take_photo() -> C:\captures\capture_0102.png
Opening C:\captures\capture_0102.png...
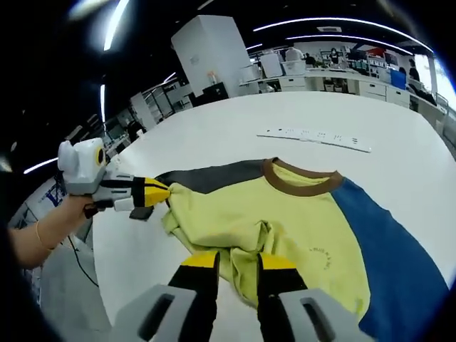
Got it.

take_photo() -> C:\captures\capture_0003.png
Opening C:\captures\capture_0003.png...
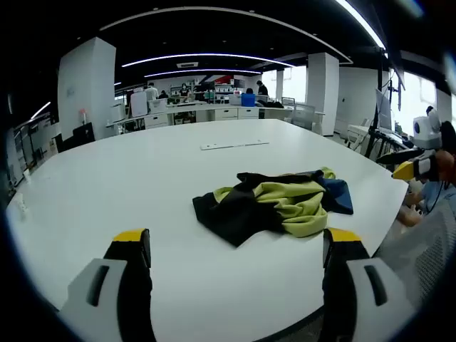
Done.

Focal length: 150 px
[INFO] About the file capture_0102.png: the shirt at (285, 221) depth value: 18.3 cm.
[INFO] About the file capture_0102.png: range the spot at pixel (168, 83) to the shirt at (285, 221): 626.1 cm.
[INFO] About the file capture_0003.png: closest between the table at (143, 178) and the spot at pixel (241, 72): The table at (143, 178).
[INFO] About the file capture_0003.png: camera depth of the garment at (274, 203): 23.9 cm.
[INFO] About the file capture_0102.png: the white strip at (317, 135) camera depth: 30.8 cm.
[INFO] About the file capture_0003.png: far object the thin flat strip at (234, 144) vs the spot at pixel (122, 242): The thin flat strip at (234, 144).
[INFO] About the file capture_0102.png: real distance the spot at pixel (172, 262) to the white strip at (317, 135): 39.0 cm.
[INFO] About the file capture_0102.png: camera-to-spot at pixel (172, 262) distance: 18.9 cm.
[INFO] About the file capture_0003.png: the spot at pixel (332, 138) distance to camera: 383.7 cm.
